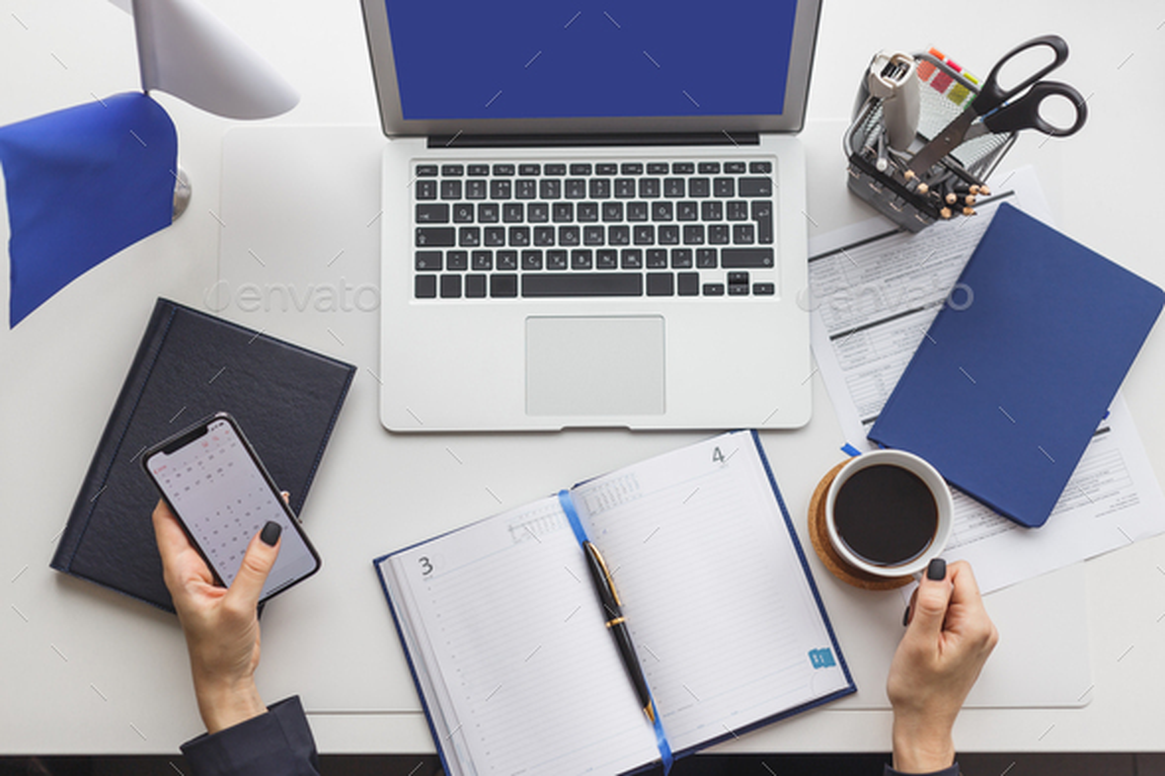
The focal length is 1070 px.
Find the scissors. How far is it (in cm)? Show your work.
Pixel: (1008, 107)
Endpoints: (911, 162), (1067, 58)
Apparent size = √((1067 - 911)² + (162 - 58)²) = 187 px
Actual size ≈ 12.4 cm
Distance from the camera = focal length · actual size / apparent size = 1070 · 12.4 / 187 = 71.0 cm
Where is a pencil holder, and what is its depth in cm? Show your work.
Pixel: (893, 164)
Endpoints: (891, 220), (960, 72)
Apparent size = √((960 - 891)² + (220 - 72)²) = 163 px
Actual size ≈ 11.7 cm
Distance from the camera = focal length · actual size / apparent size = 1070 · 11.7 / 163 = 76.8 cm
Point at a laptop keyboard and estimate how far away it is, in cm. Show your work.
Pixel: (593, 230)
Endpoints: (415, 230), (775, 226)
Apparent size = √((775 - 415)² + (230 - 226)²) = 360 px
Actual size ≈ 27.0 cm
Distance from the camera = focal length · actual size / apparent size = 1070 · 27.0 / 360 = 80.2 cm
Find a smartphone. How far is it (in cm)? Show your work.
Pixel: (228, 502)
Endpoints: (174, 435), (295, 583)
Apparent size = √((295 - 174)² + (583 - 435)²) = 191 px
Actual size ≈ 13.6 cm
Distance from the camera = focal length · actual size / apparent size = 1070 · 13.6 / 191 = 76.2 cm
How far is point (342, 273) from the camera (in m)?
0.820
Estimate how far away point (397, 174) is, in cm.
81.2
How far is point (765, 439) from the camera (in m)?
0.803
